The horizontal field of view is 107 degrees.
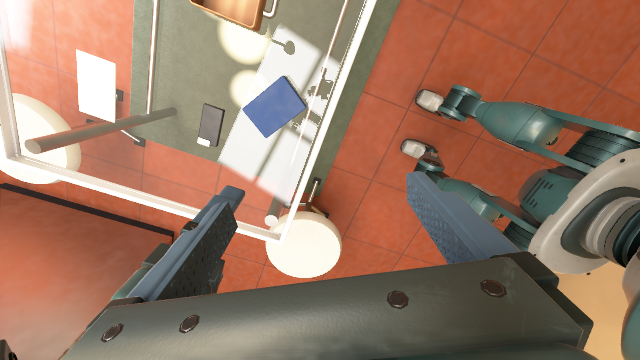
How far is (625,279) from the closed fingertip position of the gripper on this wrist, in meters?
0.533

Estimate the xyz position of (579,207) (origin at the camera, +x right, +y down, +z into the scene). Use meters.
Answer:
(0.516, 0.055, 0.476)

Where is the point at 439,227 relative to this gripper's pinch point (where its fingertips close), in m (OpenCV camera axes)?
(0.054, 0.007, -0.048)

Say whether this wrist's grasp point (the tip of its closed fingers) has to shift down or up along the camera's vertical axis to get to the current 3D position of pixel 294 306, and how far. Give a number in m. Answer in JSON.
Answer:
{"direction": "down", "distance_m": 0.017}

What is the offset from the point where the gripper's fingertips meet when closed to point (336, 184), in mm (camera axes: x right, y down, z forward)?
(105, 14, 1344)

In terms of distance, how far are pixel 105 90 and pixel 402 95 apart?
1207mm

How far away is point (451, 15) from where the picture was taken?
44.41 inches

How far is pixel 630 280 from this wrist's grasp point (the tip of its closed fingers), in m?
0.514

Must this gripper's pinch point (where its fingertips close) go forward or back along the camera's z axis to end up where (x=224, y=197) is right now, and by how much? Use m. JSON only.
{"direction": "forward", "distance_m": 0.064}

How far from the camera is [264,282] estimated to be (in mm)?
1845

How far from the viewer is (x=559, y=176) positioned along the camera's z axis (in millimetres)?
542

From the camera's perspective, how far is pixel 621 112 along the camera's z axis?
1.295 metres

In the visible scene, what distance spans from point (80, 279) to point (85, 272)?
42mm

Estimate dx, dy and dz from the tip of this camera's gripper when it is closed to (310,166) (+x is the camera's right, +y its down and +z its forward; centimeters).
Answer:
(-2.4, -5.1, 50.6)

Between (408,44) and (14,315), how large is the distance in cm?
207.0

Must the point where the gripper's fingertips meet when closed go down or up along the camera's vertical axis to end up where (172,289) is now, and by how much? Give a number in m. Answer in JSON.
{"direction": "down", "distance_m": 0.030}

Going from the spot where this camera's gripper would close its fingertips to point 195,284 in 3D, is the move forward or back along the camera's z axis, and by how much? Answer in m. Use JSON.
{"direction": "back", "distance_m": 0.043}

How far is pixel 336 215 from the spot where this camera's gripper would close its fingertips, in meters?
1.458

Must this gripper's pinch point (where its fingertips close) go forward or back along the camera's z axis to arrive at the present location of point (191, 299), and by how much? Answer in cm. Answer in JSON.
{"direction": "back", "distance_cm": 8.6}

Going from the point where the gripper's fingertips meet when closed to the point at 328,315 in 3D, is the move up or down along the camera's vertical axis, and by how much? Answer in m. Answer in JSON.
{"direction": "down", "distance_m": 0.017}
